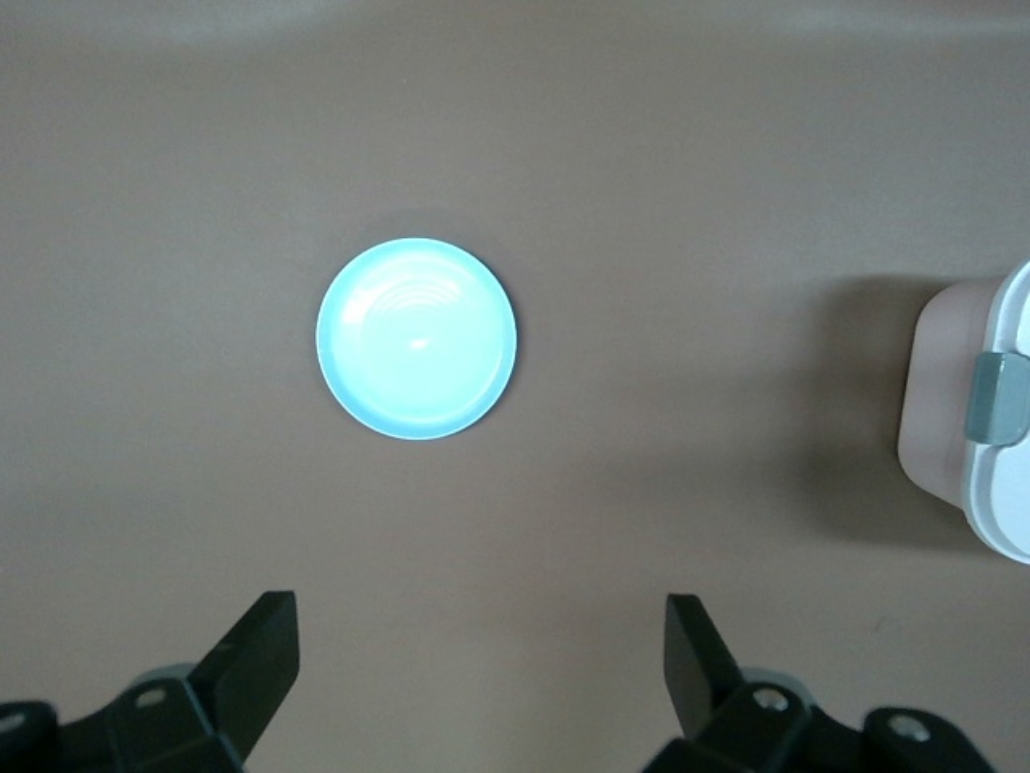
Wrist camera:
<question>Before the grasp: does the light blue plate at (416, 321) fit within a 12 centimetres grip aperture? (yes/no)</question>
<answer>No</answer>
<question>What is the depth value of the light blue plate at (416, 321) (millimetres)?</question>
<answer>585</answer>
